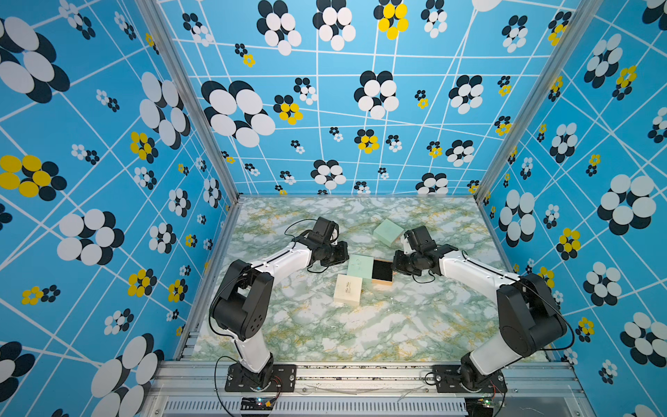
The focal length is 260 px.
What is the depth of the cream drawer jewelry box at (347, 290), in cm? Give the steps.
Actual span ≈ 10.2 cm
Opposite edges: (346, 304), (348, 275)
Span in the image = sqrt((348 - 346)^2 + (304 - 275)^2) = 29 px
Depth = focal length * actual span / span in the image = 260 * 10.2 / 29 = 91.4 cm
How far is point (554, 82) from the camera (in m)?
0.822
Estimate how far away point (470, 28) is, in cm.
75.8
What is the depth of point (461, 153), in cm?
109.2
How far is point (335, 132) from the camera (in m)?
1.018
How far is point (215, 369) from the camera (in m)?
0.730
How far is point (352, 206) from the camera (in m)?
1.191
